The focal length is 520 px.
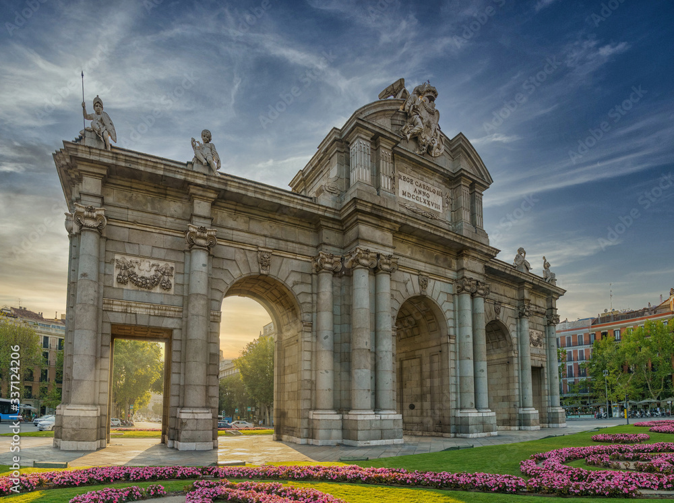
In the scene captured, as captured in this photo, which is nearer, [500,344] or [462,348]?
[462,348]

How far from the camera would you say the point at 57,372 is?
7025 cm

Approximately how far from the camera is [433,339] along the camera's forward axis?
2950 centimetres

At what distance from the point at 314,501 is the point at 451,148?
81.0ft

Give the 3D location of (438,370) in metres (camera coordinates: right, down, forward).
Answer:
(5.66, 6.64, 28.81)

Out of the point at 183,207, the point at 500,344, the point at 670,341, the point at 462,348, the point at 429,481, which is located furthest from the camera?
the point at 670,341

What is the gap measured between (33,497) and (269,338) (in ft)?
195

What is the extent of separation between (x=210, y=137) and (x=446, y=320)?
15.8 metres

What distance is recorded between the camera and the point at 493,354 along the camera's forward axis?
36.8 metres

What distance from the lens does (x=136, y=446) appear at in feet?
66.2

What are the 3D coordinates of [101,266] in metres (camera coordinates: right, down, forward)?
(-8.94, 0.58, 19.58)

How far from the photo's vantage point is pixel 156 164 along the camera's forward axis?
20.4m

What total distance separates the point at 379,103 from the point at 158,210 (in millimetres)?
12886

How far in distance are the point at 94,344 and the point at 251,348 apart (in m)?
47.0

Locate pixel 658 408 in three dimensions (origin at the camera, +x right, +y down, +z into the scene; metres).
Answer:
(43.44, 21.20, 69.81)

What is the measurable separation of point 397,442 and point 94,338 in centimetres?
1339

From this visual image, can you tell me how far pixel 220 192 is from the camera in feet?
71.8

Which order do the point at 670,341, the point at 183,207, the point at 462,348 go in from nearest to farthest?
1. the point at 183,207
2. the point at 462,348
3. the point at 670,341

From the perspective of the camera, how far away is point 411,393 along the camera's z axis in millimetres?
30938

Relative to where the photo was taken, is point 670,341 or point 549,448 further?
point 670,341

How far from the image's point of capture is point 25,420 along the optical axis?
5512cm

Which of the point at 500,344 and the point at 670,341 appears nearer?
the point at 500,344

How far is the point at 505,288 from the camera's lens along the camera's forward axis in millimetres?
35750
